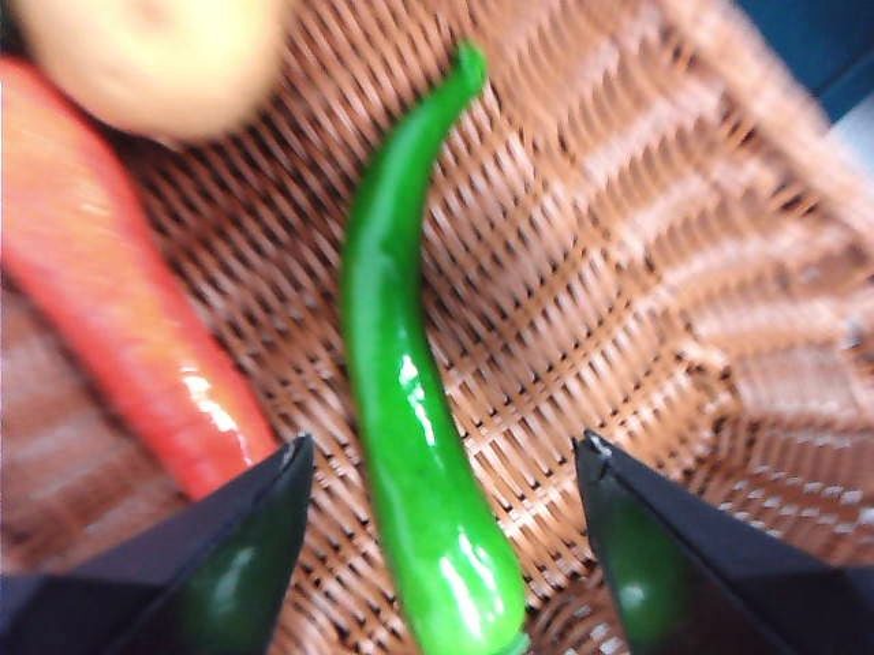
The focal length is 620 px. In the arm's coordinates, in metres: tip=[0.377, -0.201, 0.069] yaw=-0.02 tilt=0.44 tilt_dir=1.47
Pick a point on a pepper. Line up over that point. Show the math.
Pepper: at (409, 397)
Where the gripper would land: (444, 444)
Error right in the image ≈ -0.008 m
Error up in the image ≈ 0.011 m
Image right, in the arm's axes = (cos(yaw), sin(yaw)) = (cos(-0.02), sin(-0.02)) = (1.000, -0.020)
Image up, in the arm's axes = (-sin(yaw), cos(yaw)) = (0.020, 1.000)
Move = error right × image right + error up × image up = -0.008 × (1.000, -0.020) + 0.011 × (0.020, 1.000) = (-0.008, 0.011) m
New position = tip + move = (0.377, -0.201) + (-0.008, 0.011) = (0.369, -0.190) m
Distance to move = √((-0.008)² + 0.011²) = 0.014 m
Lined up before the move (within 0.02 m)? 0.014 < 0.02, so yes
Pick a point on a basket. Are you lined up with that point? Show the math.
Basket: at (643, 232)
Where the gripper would land: (444, 444)
Error right in the image ≈ 0.056 m
Error up in the image ≈ 0.056 m
Image right, in the arm's axes = (cos(yaw), sin(yaw)) = (cos(-0.02), sin(-0.02)) = (1.000, -0.020)
Image up, in the arm's axes = (-sin(yaw), cos(yaw)) = (0.020, 1.000)
Move = error right × image right + error up × image up = 0.056 × (1.000, -0.020) + 0.056 × (0.020, 1.000) = (0.057, 0.055) m
New position = tip + move = (0.377, -0.201) + (0.057, 0.055) = (0.434, -0.146) m
Distance to move = √(0.057² + 0.055²) = 0.079 m
Lined up (within 0.02 m)? 0.079 ≥ 0.02, so no
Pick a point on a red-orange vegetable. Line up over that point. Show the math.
Red-orange vegetable: at (122, 300)
Where the gripper would land: (444, 444)
Error right in the image ≈ -0.076 m
Error up in the image ≈ 0.034 m
Image right, in the arm's axes = (cos(yaw), sin(yaw)) = (cos(-0.02), sin(-0.02)) = (1.000, -0.020)
Image up, in the arm's axes = (-sin(yaw), cos(yaw)) = (0.020, 1.000)
Move = error right × image right + error up × image up = -0.076 × (1.000, -0.020) + 0.034 × (0.020, 1.000) = (-0.075, 0.036) m
New position = tip + move = (0.377, -0.201) + (-0.075, 0.036) = (0.302, -0.165) m
Distance to move = √((-0.075)² + 0.036²) = 0.083 m
Lined up before the move (within 0.02 m)? 0.083 ≥ 0.02, so no
